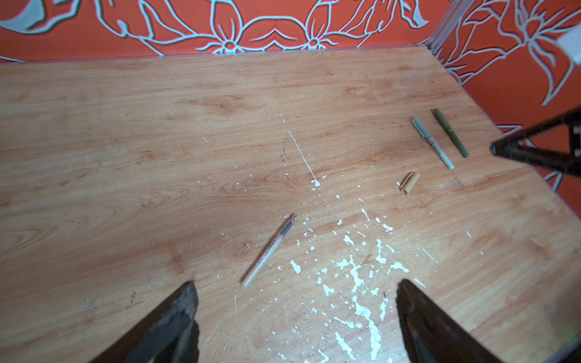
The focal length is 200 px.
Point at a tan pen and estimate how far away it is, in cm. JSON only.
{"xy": [257, 266], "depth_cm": 29.4}
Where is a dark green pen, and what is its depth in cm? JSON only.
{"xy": [436, 111], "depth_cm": 52.4}
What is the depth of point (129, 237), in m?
0.291
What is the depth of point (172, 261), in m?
0.286
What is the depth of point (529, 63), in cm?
52.7
